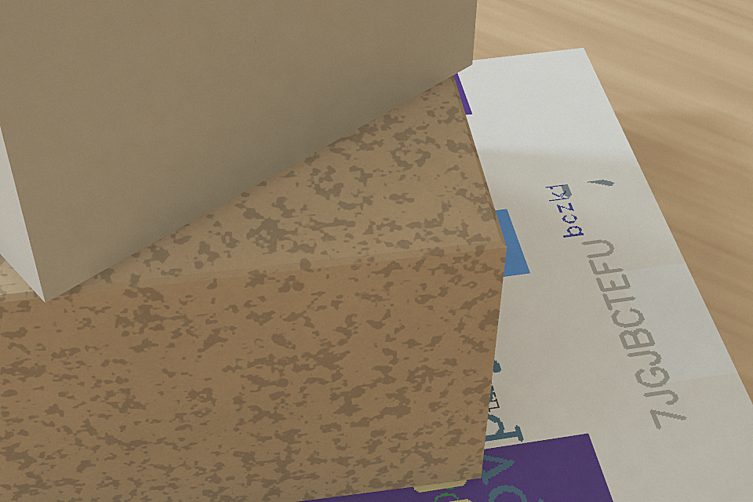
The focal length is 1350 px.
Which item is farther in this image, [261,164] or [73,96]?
[261,164]

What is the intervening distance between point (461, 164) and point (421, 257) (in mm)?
21

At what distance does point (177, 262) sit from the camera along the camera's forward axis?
0.672 ft

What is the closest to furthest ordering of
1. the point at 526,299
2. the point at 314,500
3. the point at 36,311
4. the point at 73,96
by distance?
the point at 73,96
the point at 36,311
the point at 314,500
the point at 526,299

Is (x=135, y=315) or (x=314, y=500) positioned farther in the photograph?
(x=314, y=500)

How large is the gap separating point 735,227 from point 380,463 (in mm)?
127

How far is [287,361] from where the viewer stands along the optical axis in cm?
22.0

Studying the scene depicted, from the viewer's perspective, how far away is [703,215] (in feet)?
1.085

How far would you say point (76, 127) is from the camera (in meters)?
0.182

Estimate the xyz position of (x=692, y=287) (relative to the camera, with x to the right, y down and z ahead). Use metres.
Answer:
(0.068, 0.008, 0.289)

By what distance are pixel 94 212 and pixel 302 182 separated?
3.7 cm

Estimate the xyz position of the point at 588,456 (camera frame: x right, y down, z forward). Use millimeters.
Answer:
(41, 39, 258)

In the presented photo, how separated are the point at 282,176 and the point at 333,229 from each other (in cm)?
1.5

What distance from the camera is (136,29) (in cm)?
17.9

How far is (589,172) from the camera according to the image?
31.3 centimetres

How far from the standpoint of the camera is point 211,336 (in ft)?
0.698

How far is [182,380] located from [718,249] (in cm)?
15.4

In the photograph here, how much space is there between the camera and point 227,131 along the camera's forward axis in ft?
0.667

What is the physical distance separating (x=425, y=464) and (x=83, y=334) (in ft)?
0.236

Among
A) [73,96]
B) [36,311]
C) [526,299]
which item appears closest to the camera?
[73,96]

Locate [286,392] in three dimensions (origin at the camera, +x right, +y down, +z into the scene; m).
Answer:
(-0.015, 0.024, 0.226)

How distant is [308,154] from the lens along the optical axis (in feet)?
0.722
